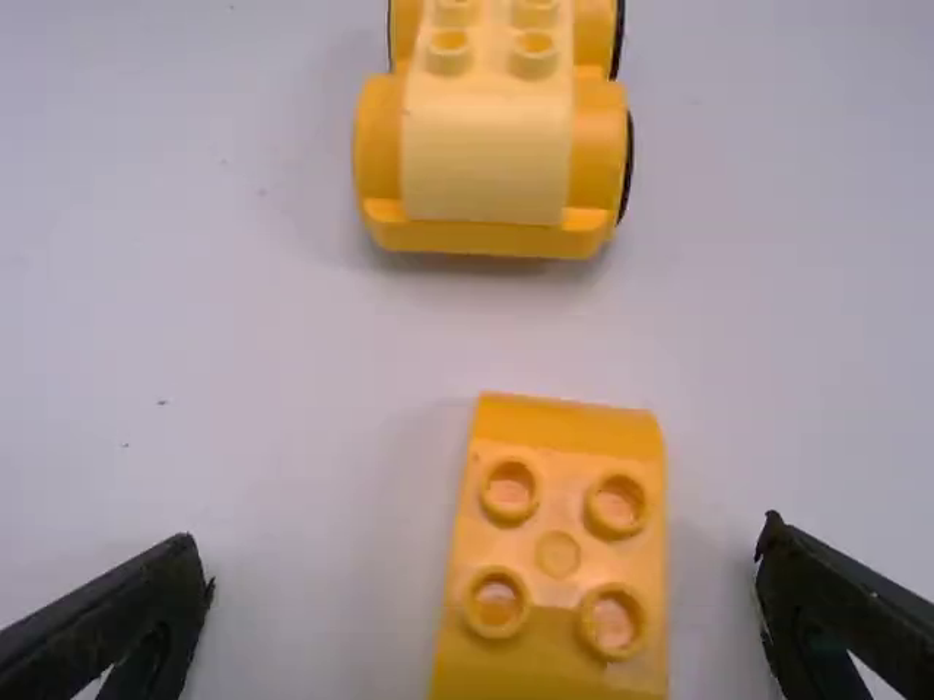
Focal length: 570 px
Gripper fingertips to the wheeled yellow car at (491, 162), straight line: more than 3 centimetres?
Answer: Yep
Which sideways direction should the gripper take to line up with the loose yellow block at (556, 553)?
Answer: right
quick one: in the image, would the wheeled yellow car at (491, 162) go down or up to get to the loose yellow block at (556, 553)?
Answer: down
